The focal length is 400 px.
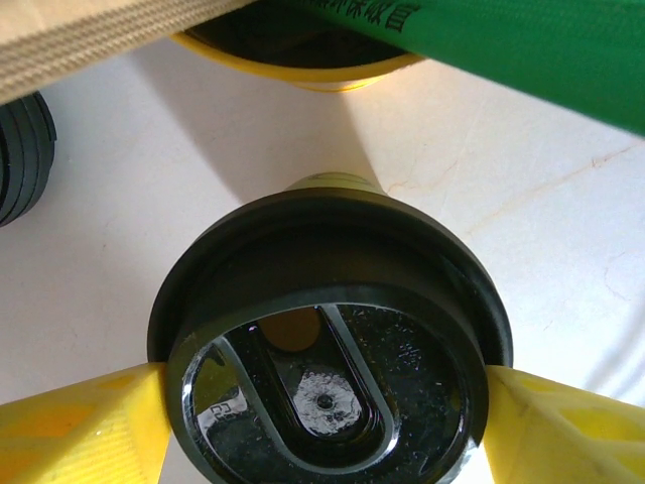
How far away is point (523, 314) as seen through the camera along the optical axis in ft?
0.688

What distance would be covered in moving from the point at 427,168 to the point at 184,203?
4.70 inches

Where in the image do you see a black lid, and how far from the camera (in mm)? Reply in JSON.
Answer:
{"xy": [328, 374], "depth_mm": 84}

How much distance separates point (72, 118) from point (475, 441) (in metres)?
0.208

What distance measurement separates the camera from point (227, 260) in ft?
0.275

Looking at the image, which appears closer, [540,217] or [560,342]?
[540,217]

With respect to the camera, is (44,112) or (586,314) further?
(586,314)

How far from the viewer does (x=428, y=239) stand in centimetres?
8.2

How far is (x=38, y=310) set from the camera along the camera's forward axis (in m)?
0.223

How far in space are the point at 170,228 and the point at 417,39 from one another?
0.553ft

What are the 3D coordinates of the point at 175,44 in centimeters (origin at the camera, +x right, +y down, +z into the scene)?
(-6.3, -8.6, 17.2)

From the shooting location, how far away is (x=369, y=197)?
0.081 meters

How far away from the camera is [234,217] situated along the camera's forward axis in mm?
82

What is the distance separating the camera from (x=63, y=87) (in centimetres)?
18.1

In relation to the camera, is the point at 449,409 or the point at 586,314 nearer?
the point at 449,409

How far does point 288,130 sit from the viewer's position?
18.3cm

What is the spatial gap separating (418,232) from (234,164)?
129 millimetres

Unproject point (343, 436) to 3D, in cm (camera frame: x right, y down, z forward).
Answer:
(0.5, 4.4, 8.9)
